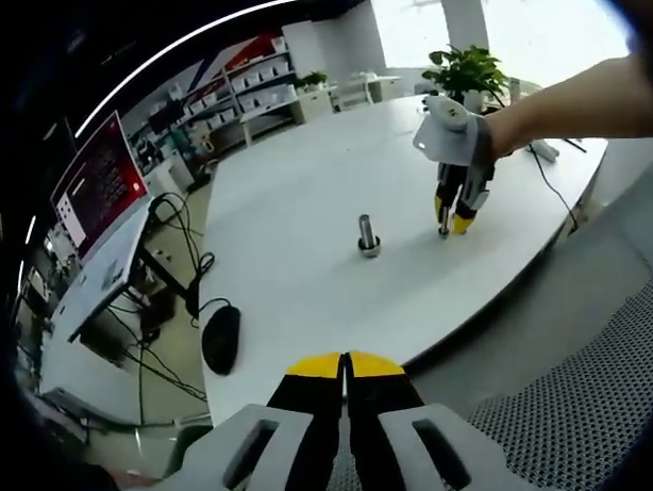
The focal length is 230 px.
| pixel <457, 388> camera distance | 0.18 m |
| pixel <261, 129> depth estimate | 4.59 m |
| pixel <183, 280> ↔ pixel <454, 284> distance | 2.16 m |
| lens-to-pixel <454, 284> distance | 0.27 m |
| pixel <241, 86> z-depth | 3.94 m |
| depth of pixel <183, 280> | 1.78 m |
| lens-to-pixel <256, 97> distance | 4.18 m |
